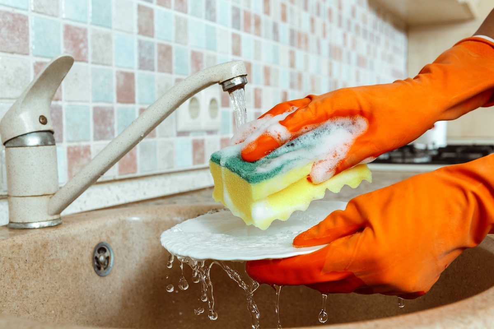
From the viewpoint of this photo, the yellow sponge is 59.6 centimeters away.
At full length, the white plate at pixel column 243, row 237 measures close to 15.3 centimeters.
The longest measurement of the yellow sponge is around 12.1 centimeters.
